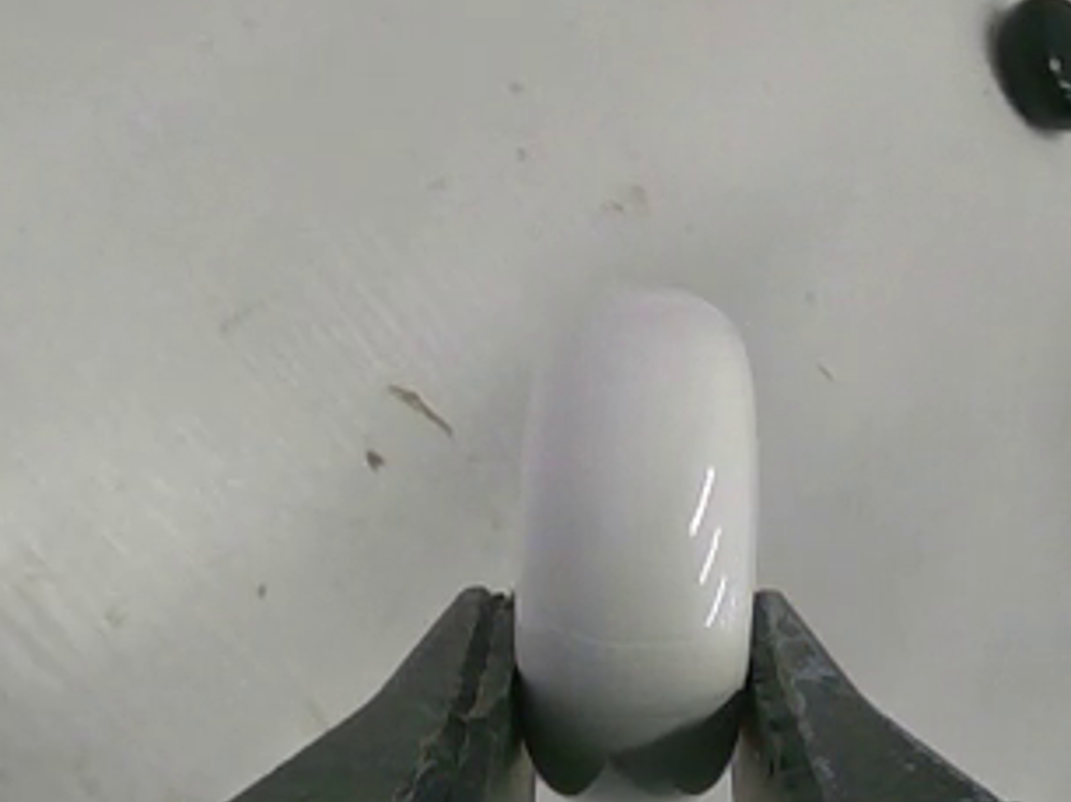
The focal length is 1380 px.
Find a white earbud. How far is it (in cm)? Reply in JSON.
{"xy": [638, 569], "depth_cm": 11.1}
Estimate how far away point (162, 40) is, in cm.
25.5
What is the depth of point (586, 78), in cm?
33.0
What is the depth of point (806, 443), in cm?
35.0
